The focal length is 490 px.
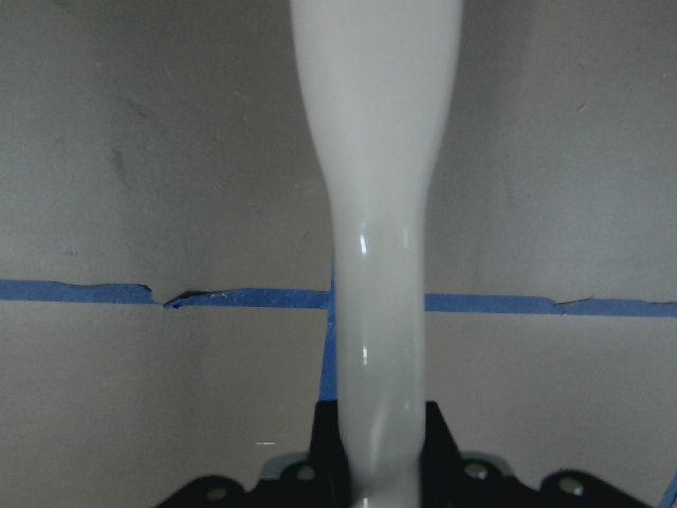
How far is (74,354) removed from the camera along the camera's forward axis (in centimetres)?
22.4

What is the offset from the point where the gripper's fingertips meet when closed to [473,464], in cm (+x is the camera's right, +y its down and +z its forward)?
(2.0, -1.0, -4.4)

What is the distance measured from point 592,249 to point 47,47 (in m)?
0.242

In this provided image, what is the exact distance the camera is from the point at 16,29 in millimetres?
168

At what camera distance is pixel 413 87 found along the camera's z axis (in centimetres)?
12.4

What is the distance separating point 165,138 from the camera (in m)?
0.189

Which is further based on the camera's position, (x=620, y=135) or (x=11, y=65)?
(x=620, y=135)

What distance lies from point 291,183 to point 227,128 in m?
0.033

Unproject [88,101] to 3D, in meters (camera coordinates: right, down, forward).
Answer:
(-0.095, -0.055, 0.180)

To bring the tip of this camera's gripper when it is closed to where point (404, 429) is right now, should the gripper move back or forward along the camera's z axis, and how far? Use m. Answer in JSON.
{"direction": "back", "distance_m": 0.029}

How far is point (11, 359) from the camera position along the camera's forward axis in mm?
222

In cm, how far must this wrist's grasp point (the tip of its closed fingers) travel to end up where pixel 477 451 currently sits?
15.0

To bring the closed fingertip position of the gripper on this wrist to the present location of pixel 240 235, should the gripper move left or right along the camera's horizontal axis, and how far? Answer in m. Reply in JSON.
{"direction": "left", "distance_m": 0.055}

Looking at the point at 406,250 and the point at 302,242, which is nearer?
the point at 406,250

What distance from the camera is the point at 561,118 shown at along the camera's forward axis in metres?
0.204

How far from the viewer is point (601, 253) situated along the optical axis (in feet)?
0.771

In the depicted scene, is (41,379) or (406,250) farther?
(41,379)

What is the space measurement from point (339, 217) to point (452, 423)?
18.3 cm

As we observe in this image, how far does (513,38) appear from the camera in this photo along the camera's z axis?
0.189 meters

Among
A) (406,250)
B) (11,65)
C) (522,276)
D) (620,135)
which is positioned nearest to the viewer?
(406,250)

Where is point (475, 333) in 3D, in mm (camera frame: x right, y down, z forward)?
(66, 42, 247)

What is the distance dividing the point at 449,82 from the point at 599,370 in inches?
8.18

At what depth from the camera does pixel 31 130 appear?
0.182 m

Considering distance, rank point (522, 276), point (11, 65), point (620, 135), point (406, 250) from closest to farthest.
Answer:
point (406, 250) → point (11, 65) → point (620, 135) → point (522, 276)

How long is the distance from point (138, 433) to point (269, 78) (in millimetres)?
187

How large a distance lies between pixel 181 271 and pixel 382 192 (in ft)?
0.397

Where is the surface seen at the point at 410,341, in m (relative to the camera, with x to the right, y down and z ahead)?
(0.018, 0.024, 0.131)
